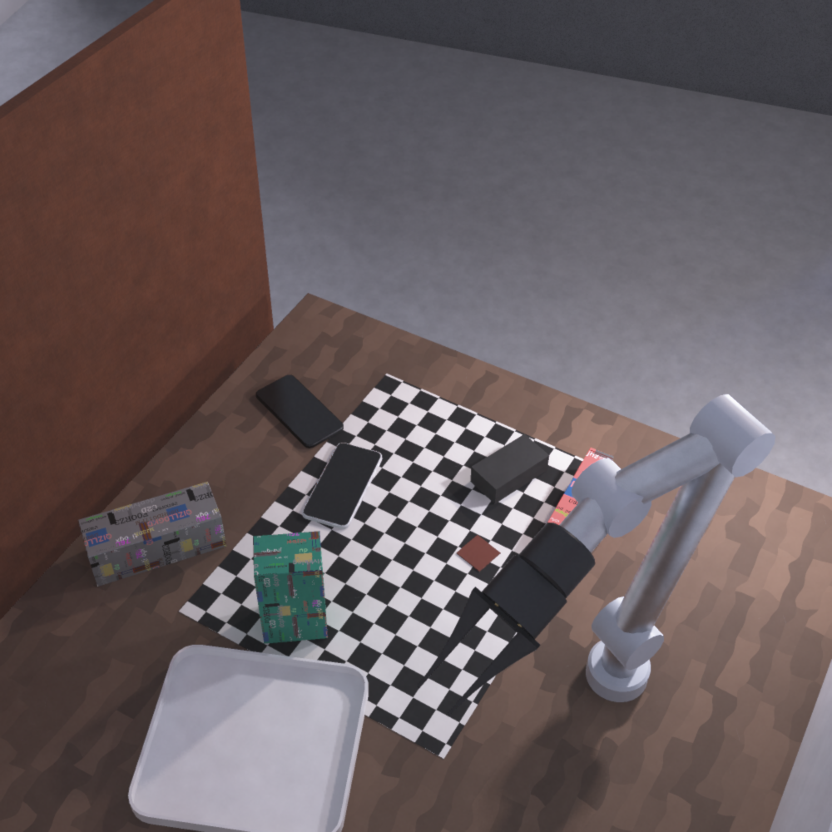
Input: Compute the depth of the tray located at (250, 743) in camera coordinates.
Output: 5.0 feet
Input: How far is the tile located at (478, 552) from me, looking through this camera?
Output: 5.6 feet
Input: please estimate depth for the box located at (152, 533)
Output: 5.4 feet
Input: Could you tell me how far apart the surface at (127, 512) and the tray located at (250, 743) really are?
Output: 1.3 feet
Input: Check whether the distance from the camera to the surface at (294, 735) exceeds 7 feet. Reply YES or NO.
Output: NO
